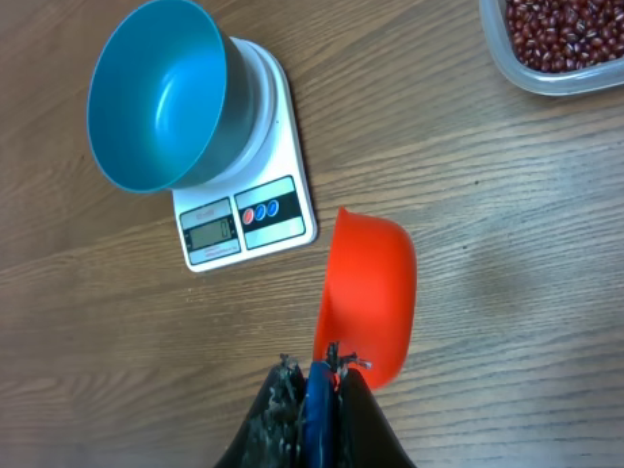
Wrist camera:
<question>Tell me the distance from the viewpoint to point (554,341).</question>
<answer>~30.3 centimetres</answer>
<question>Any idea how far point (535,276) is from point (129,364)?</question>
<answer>~44.0 centimetres</answer>
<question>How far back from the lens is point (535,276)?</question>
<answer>~31.1 centimetres</answer>
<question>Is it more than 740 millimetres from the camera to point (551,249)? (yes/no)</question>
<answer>No</answer>
